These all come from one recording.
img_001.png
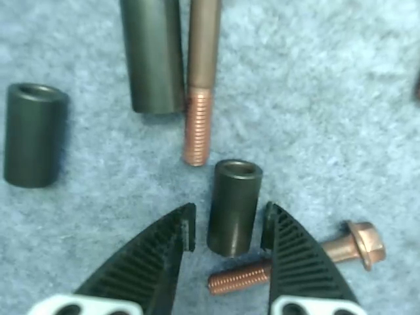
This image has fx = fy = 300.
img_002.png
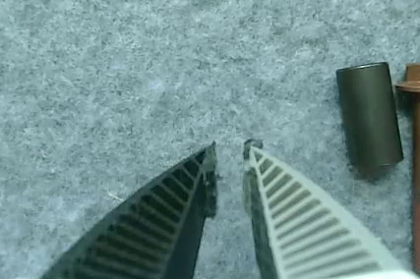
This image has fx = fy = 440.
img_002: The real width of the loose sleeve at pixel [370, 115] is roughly 0.017 meters.
